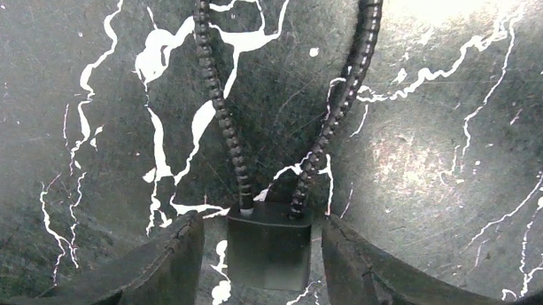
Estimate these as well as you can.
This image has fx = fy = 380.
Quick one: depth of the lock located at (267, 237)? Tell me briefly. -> About 146 mm.
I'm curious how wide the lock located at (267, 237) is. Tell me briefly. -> My estimate is 33 mm.
